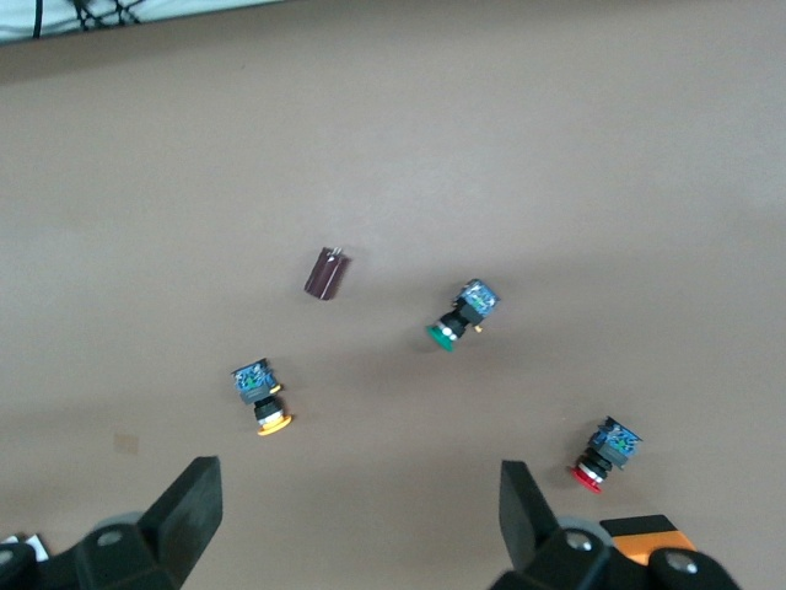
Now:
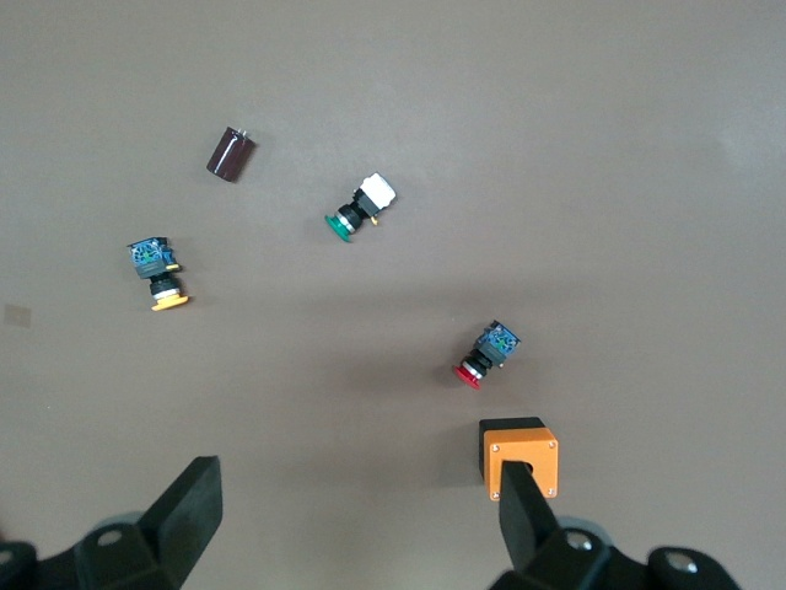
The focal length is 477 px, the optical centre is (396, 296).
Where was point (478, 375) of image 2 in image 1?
[598, 479]
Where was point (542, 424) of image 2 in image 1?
[669, 523]
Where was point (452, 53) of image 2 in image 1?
[544, 151]
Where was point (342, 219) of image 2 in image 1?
[444, 329]
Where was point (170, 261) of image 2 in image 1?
[272, 383]
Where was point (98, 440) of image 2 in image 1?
[208, 562]
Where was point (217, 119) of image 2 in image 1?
[311, 239]
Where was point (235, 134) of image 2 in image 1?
[331, 254]
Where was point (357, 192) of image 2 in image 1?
[459, 301]
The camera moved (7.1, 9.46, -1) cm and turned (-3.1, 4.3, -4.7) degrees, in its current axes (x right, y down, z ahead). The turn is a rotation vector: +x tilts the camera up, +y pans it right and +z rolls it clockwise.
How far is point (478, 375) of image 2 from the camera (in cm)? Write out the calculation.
Match in image 1: (598, 479)
Lens distortion: small
Corrected for the turn = (598, 479) rotated by (3.1, -4.3, 4.7) degrees = (540, 459)
Shift in y = 459 - 375 = 84 px
Pixels from centre = 459 - 296 = 163 px
Depth = (focal length · move down - pixels from centre · move ahead) / shift = (477 · 9.46 - 163 · (-1)) / 84 = (4512.42 - (-163)) / 84 = 4675.42 / 84 = 55.7 cm
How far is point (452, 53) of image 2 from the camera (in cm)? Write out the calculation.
Match in image 1: (544, 151)
Lens distortion: small
Corrected for the turn = (544, 151) rotated by (3.1, -4.3, 4.7) degrees = (520, 137)
Shift in y = 137 - 53 = 84 px
Pixels from centre = 137 - 296 = -159 px
Depth = (focal length · move down - pixels from centre · move ahead) / shift = (477 · 9.46 - (-159) · (-1)) / 84 = (4512.42 - 159) / 84 = 4353.42 / 84 = 51.8 cm
